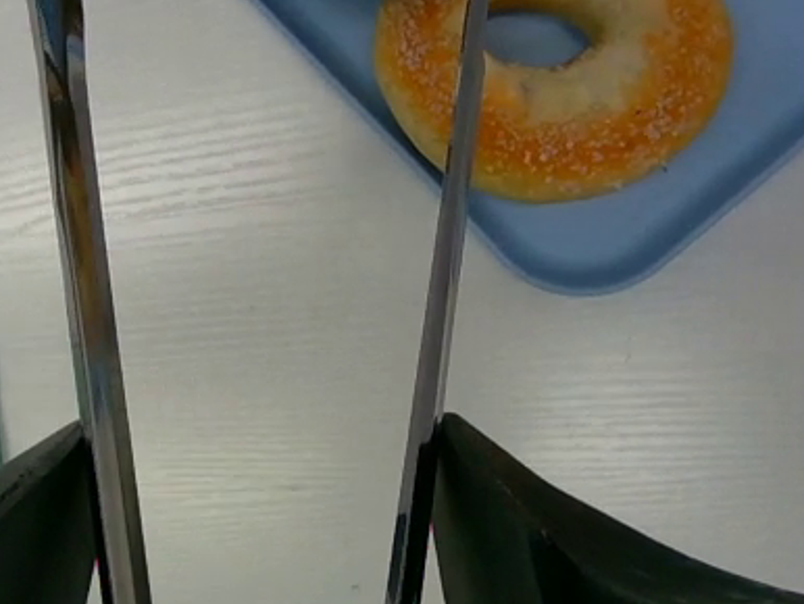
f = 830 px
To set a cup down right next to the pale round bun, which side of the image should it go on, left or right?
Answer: right
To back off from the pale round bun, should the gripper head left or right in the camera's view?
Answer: left
